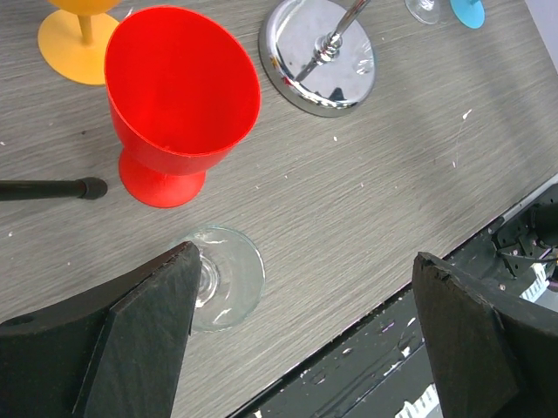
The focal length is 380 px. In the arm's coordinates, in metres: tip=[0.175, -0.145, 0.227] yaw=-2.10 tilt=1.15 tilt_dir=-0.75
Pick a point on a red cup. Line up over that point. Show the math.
Red cup: pixel (180, 73)
Going straight down, the gripper lands at: (204, 278)
Error right in the picture ≈ -0.046 m
Error up in the picture ≈ 0.128 m
Picture right, in the arm's axes = (cos(yaw), sin(yaw)) = (cos(-2.10), sin(-2.10)) = (-0.505, -0.863)
Picture up, in the arm's axes = (-sin(yaw), cos(yaw)) = (0.863, -0.505)
Move = error right × picture right + error up × picture up = -0.046 × (-0.505, -0.863) + 0.128 × (0.863, -0.505) = (0.134, -0.025) m
Target = tip + move = (0.175, -0.145) + (0.134, -0.025) = (0.309, -0.170) m
Length of the move = √(0.134² + (-0.025)²) = 0.136 m
Lined up already (within 0.02 m)? 0.136 ≥ 0.02, so no
